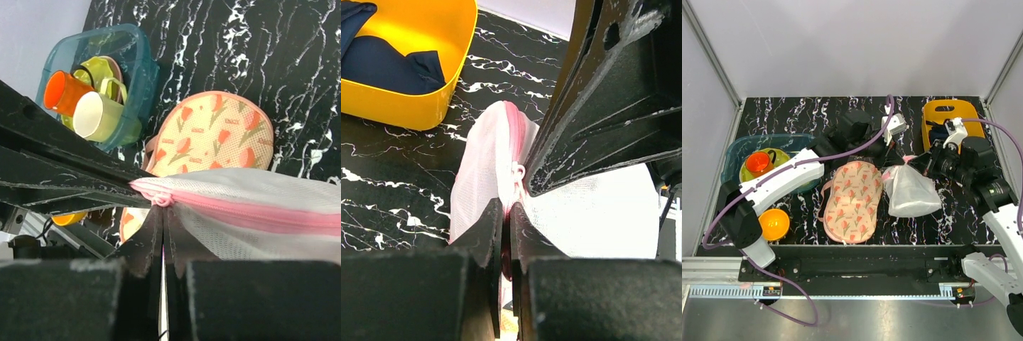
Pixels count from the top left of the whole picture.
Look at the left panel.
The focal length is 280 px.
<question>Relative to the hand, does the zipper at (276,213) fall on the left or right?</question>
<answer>Hmm, right.</answer>
